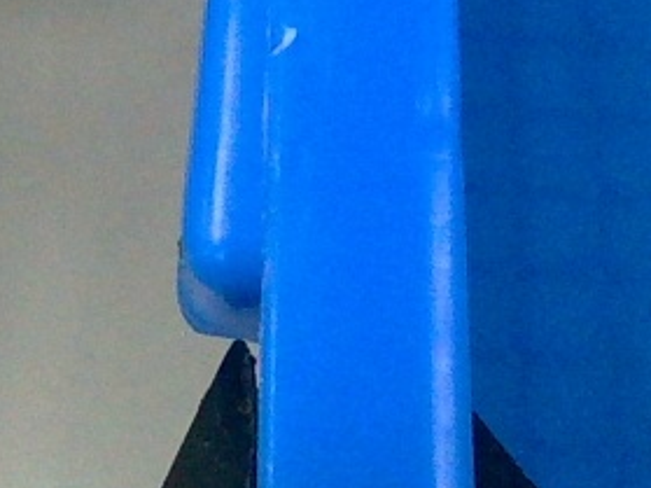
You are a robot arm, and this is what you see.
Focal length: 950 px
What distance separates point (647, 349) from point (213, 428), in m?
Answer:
0.183m
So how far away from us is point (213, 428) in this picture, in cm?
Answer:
7.4cm
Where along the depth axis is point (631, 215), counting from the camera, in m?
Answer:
0.243m
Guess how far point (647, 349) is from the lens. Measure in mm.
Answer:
236mm
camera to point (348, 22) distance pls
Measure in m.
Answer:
0.072m
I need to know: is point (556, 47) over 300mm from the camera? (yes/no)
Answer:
No
